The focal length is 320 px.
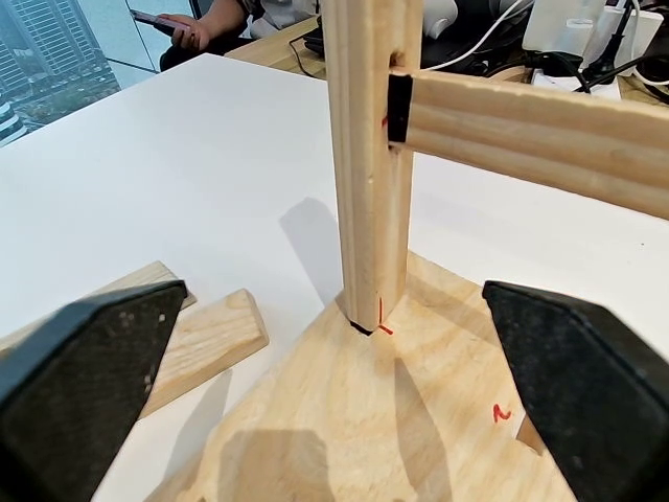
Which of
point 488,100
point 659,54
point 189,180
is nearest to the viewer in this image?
point 488,100

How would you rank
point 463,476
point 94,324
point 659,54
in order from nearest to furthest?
point 94,324 → point 463,476 → point 659,54

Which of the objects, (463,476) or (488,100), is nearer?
(488,100)

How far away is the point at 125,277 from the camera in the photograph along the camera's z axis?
0.23 meters

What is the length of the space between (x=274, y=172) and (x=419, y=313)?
0.683 feet

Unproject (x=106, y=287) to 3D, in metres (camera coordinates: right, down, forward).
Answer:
(-0.162, 0.012, 0.227)

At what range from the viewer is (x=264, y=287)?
0.728ft

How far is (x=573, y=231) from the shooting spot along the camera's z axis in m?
0.24

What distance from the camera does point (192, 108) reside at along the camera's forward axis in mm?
402

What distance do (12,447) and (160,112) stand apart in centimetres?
45.3

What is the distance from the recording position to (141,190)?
0.983 ft

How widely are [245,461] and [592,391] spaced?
132mm

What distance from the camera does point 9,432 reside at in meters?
0.04

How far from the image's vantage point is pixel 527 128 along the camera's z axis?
91 mm

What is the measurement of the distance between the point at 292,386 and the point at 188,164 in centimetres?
26.7

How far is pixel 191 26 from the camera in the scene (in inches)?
33.31

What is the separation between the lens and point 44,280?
0.24 m

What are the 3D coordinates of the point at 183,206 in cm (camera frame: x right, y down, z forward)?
(-13.4, -5.7, 28.4)

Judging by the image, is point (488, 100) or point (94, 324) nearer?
point (94, 324)

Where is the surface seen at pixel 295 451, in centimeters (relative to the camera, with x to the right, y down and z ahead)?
(-1.7, 7.9, 13.9)

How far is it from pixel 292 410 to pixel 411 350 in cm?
6.6

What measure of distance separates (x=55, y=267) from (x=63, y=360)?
25.7cm
